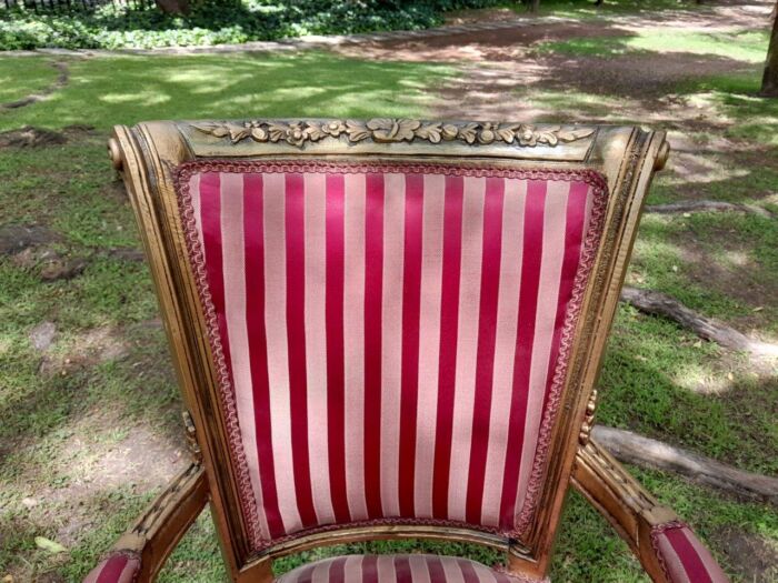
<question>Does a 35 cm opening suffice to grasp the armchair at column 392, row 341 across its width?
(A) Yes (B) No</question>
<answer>B</answer>
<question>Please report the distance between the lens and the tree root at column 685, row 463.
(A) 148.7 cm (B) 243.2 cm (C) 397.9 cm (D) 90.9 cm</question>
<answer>A</answer>
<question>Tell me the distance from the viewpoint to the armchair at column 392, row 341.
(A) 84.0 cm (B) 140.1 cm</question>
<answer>A</answer>
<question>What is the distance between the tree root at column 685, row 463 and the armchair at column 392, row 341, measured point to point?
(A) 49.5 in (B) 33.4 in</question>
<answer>B</answer>
